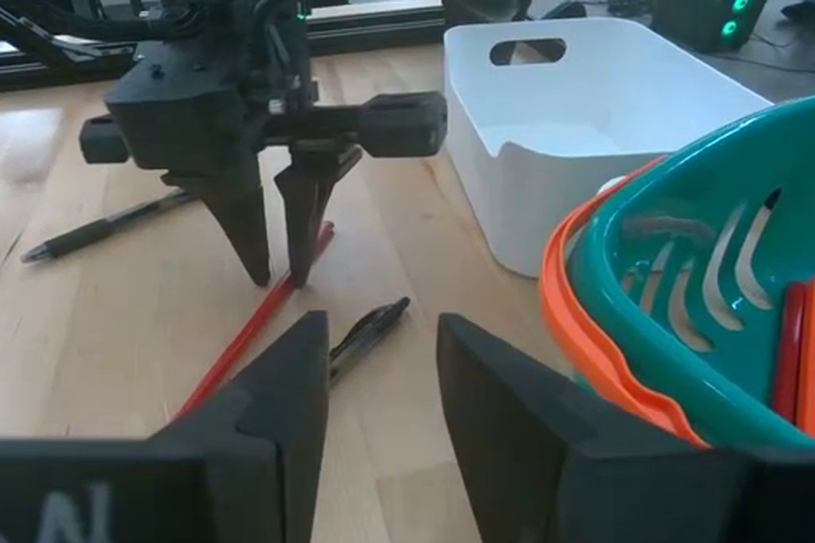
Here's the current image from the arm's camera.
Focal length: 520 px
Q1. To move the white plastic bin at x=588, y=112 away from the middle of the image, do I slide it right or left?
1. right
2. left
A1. 1.

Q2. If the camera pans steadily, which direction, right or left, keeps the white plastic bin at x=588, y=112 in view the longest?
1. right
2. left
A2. 1.

